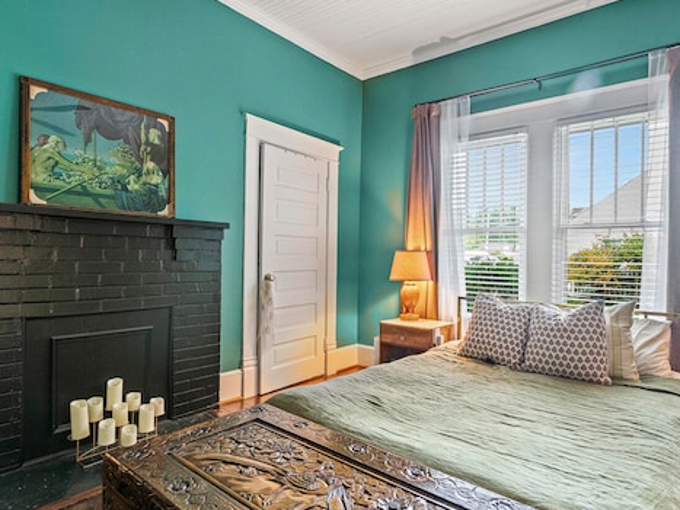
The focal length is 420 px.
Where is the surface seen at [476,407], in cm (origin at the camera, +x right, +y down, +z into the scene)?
(59, 65, 175)

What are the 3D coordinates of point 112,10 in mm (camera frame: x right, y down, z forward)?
(-1376, -1503, 2711)

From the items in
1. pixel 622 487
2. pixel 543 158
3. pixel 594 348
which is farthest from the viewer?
pixel 543 158

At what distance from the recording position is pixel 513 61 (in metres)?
3.25

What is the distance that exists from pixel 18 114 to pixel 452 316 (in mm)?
3144

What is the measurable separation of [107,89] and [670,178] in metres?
3.52

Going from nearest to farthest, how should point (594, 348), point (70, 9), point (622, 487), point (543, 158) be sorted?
point (622, 487) < point (594, 348) < point (70, 9) < point (543, 158)

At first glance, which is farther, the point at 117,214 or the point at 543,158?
the point at 543,158

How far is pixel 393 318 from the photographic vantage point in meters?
4.06

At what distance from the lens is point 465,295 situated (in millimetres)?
3519

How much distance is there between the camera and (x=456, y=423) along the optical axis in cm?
160

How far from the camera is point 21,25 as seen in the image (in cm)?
239

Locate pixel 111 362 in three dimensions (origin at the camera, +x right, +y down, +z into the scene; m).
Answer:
(-1.34, 0.63, 2.70)

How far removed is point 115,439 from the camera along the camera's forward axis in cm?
249

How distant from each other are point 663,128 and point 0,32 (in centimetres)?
382

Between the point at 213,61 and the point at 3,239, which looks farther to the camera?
the point at 213,61

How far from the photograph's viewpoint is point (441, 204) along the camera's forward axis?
3604 millimetres

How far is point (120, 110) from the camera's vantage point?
274 cm

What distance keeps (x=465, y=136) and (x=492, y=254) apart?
1.04m

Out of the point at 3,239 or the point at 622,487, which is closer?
the point at 622,487

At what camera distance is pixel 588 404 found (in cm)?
175

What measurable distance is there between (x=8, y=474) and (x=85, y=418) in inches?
14.9

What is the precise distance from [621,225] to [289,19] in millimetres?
3050
